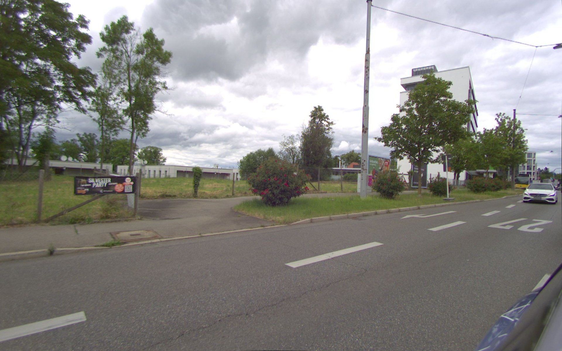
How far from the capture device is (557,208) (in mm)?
16586

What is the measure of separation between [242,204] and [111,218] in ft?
15.8

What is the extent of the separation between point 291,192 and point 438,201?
11087mm

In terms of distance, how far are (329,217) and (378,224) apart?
5.43 ft

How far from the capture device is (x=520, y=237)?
7.92 m

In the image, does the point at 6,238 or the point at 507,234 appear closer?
the point at 6,238

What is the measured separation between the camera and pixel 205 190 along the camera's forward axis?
17.5m

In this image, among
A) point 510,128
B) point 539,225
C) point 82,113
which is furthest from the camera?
point 510,128

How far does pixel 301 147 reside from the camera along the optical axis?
55319 mm

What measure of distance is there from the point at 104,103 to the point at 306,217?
32.4m

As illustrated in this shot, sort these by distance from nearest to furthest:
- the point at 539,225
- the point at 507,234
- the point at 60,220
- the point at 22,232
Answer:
the point at 22,232, the point at 60,220, the point at 507,234, the point at 539,225

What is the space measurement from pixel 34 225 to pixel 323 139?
179 ft

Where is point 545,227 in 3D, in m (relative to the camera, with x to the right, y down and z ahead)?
(8.87, 1.75, 9.60)

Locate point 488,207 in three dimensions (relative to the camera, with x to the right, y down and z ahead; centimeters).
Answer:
(1154, 186, 1587)

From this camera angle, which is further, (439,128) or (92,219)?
(439,128)

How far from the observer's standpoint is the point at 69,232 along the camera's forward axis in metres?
6.69

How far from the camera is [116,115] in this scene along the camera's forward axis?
32.8 metres

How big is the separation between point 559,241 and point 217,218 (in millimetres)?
9361

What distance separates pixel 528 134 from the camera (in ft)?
120

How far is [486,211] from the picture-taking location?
45.3ft

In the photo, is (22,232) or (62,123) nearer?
(22,232)

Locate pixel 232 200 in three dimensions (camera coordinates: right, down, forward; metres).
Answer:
(-2.29, 1.41, 14.84)

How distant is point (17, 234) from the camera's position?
20.5 feet
